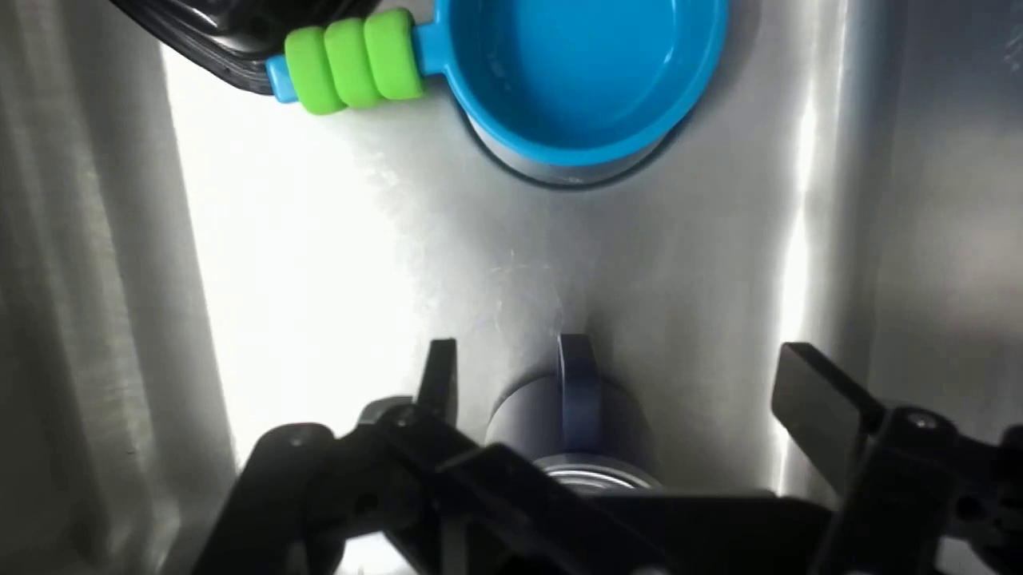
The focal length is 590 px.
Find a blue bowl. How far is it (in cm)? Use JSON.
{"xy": [577, 74], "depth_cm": 27.3}
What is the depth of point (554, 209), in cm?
28.8
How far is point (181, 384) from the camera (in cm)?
31.8
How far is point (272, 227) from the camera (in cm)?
29.6
